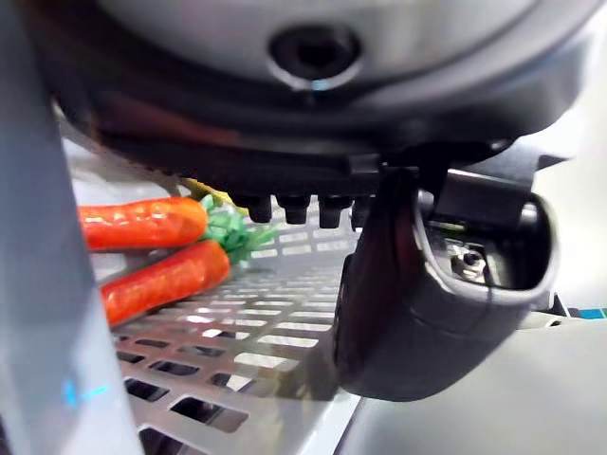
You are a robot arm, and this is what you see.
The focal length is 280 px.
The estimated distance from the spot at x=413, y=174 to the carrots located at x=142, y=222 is 7 in.
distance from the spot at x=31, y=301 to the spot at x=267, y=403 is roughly 3 in
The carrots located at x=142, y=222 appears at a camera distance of 7 in.
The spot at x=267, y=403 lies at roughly 4 in from the camera.
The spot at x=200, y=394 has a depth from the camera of 4 in.
